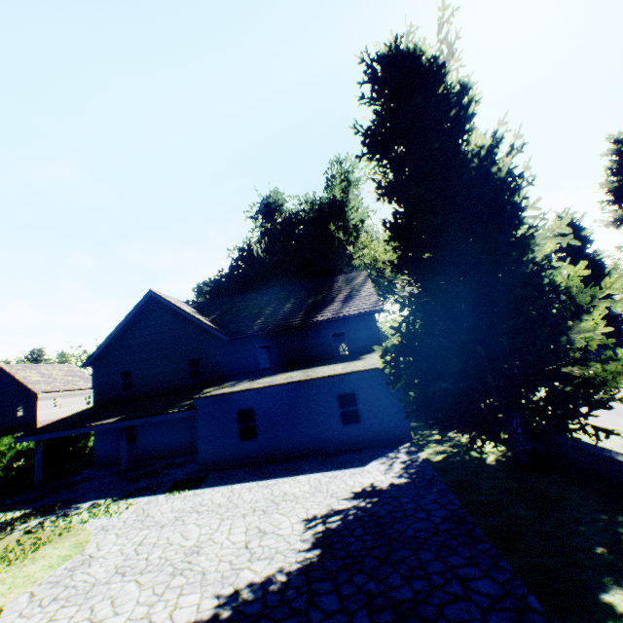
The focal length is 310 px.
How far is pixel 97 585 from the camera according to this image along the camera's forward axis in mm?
6691

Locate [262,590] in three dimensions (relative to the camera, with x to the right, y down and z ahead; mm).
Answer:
(-891, 5057, 5648)

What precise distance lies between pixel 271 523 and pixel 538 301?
906cm

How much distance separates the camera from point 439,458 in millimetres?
11039

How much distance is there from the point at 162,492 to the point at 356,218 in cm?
2770

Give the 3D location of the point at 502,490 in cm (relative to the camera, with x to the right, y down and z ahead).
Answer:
(487, 455, 793)

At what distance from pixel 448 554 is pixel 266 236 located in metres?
37.8

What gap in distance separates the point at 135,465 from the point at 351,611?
59.8ft

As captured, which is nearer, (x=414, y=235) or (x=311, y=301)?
(x=414, y=235)

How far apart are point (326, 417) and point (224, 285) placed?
88.8 feet

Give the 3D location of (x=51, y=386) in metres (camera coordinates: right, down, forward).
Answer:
(-34.40, 9.97, 41.16)

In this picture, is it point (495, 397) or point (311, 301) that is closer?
point (495, 397)

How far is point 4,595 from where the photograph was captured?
693 cm

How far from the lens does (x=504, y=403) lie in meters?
7.98

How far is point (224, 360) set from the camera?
829 inches

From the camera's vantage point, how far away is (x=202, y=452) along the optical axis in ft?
50.0

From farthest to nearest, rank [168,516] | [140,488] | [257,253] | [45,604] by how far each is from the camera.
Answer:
1. [257,253]
2. [140,488]
3. [168,516]
4. [45,604]

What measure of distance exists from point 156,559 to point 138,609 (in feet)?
6.02

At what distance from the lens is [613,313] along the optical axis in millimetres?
30625

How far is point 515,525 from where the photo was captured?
6344mm

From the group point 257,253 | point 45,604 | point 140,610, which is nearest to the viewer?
point 140,610

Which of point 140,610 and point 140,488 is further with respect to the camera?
point 140,488

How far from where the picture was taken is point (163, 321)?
22125mm
